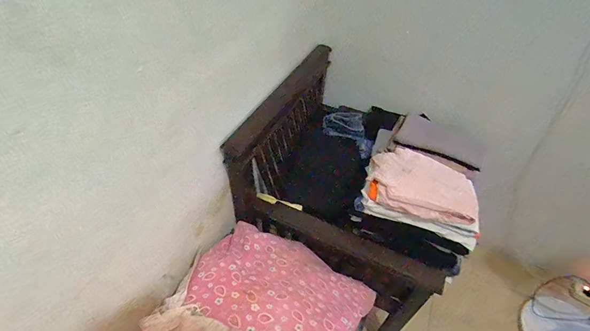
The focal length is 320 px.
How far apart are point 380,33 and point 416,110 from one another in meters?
0.37

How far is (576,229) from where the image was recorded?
112.3cm

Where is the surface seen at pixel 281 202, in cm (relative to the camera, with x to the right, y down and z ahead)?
(-4.3, 12.1, 106.1)

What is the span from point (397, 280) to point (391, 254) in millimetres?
114

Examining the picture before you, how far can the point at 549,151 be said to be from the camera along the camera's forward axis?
898mm

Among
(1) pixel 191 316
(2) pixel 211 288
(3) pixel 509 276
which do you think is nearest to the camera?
(1) pixel 191 316

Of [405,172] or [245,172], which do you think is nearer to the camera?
[405,172]

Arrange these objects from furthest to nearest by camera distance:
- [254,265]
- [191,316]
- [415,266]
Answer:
[415,266] > [254,265] > [191,316]

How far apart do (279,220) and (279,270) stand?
23.4cm

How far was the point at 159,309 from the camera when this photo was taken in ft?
2.40

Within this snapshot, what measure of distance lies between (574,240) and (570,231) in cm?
3.6

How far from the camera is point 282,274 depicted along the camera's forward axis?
2.832 ft

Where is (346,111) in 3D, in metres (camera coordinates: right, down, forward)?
(0.218, -0.230, 1.356)

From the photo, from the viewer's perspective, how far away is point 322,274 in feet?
3.00

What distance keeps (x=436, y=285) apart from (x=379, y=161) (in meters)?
0.44

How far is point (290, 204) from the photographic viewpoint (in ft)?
3.46

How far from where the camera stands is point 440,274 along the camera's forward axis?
3.241ft

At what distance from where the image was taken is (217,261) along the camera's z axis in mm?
859

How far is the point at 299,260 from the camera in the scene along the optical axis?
0.94m

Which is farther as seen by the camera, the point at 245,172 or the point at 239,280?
the point at 245,172

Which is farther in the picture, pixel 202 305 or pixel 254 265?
pixel 254 265

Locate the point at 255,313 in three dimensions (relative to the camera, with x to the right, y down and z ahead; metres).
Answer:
(-0.088, 0.331, 0.717)

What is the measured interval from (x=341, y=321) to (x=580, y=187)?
820 mm
